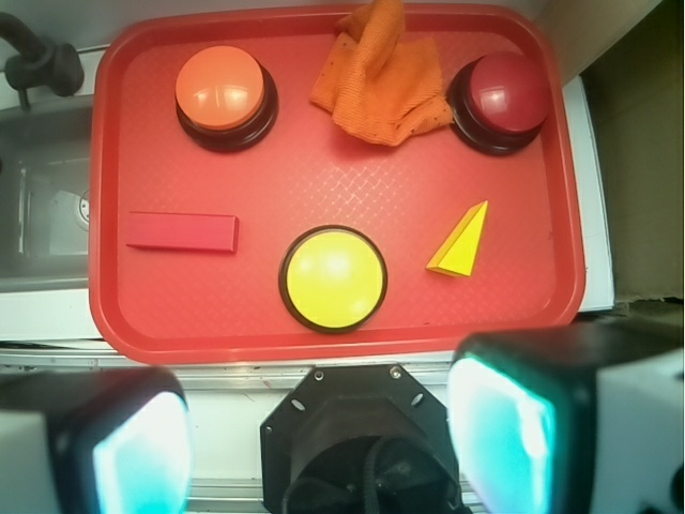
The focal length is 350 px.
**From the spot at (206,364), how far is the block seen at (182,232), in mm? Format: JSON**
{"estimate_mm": 108}

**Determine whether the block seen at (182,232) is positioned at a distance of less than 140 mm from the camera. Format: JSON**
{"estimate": false}

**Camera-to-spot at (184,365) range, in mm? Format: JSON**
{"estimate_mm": 284}

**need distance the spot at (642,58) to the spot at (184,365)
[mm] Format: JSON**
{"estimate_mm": 450}

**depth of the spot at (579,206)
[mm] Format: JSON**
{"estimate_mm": 303}

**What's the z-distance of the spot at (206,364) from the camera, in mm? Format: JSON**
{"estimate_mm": 283}

